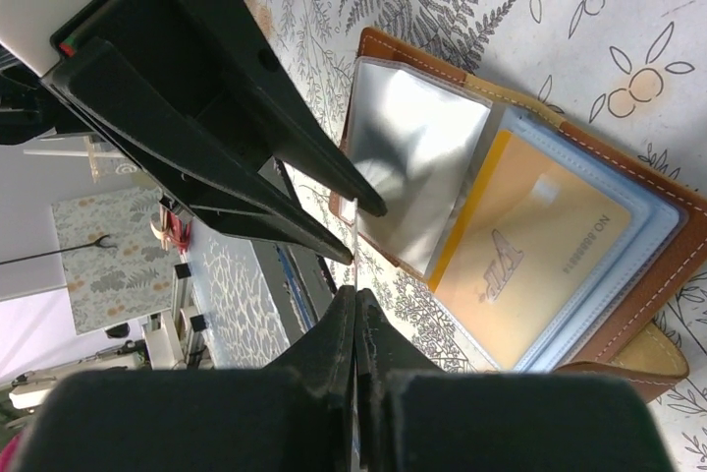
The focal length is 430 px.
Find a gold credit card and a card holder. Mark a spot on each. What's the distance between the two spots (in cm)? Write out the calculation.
Gold credit card: at (538, 226), depth ≈ 15.0 cm
Card holder: at (625, 349), depth ≈ 14.2 cm
Gap across the image ≈ 4.9 cm
Depth gap = 15.0 − 14.2 = 0.8 cm
Total distance = √(gap across the image² + depth gap²) = √(4.9² + 0.8²) = 5.0 cm
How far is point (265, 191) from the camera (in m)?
0.169
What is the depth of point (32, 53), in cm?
14.0
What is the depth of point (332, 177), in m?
0.188
